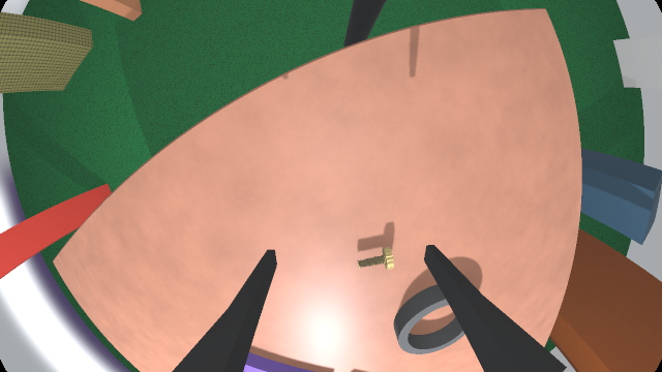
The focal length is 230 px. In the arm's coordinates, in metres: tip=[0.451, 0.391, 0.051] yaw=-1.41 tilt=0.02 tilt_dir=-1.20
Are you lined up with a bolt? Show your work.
Bolt: pixel (380, 259)
Going straight down, the gripper lands at: (343, 210)
Gap right in the picture ≈ 0.030 m
Gap up in the picture ≈ -0.041 m
Picture right, in the arm's axes = (cos(yaw), sin(yaw)) = (cos(-1.41), sin(-1.41)) = (0.160, -0.987)
Picture up, in the arm's axes = (-sin(yaw), cos(yaw)) = (0.987, 0.160)
Move = gap right × picture right + gap up × picture up = 0.030 × (0.160, -0.987) + (-0.041) × (0.987, 0.160) = (-0.036, -0.036) m
Target = tip + move = (0.451, 0.391) + (-0.036, -0.036) = (0.415, 0.355) m
Distance to move = √((-0.036)² + (-0.036)²) = 0.051 m
Lined up (within 0.02 m)? 0.051 ≥ 0.02, so no
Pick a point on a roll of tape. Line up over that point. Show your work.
Roll of tape: pixel (417, 311)
Going straight down, the gripper lands at: (343, 210)
Gap right in the picture ≈ 0.071 m
Gap up in the picture ≈ -0.102 m
Picture right, in the arm's axes = (cos(yaw), sin(yaw)) = (cos(-1.41), sin(-1.41)) = (0.160, -0.987)
Picture up, in the arm's axes = (-sin(yaw), cos(yaw)) = (0.987, 0.160)
Move = gap right × picture right + gap up × picture up = 0.071 × (0.160, -0.987) + (-0.102) × (0.987, 0.160) = (-0.089, -0.086) m
Target = tip + move = (0.451, 0.391) + (-0.089, -0.086) = (0.362, 0.305) m
Distance to move = √((-0.089)² + (-0.086)²) = 0.124 m
Lined up to begin with (within 0.02 m)? 0.124 ≥ 0.02, so no
